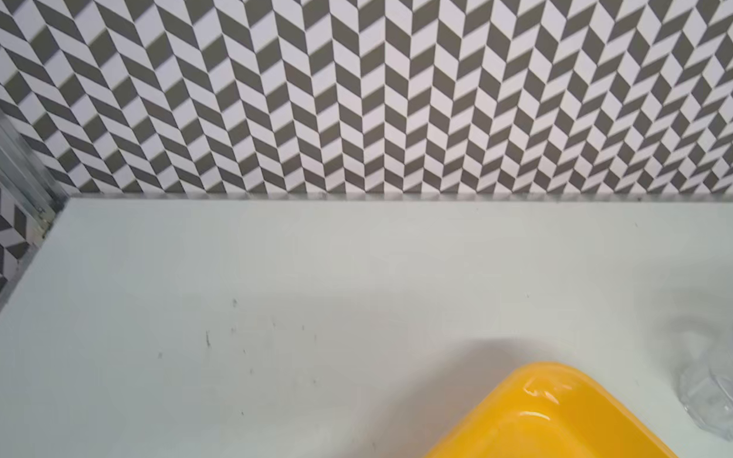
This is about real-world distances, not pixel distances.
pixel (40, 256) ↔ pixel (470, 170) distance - 20.4in.
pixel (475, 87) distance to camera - 17.9in.
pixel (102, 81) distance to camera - 17.2in.
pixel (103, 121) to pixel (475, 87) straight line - 16.5in.
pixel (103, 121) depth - 18.4in.
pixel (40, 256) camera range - 18.0in.
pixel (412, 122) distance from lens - 18.8in.
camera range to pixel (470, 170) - 20.7in.
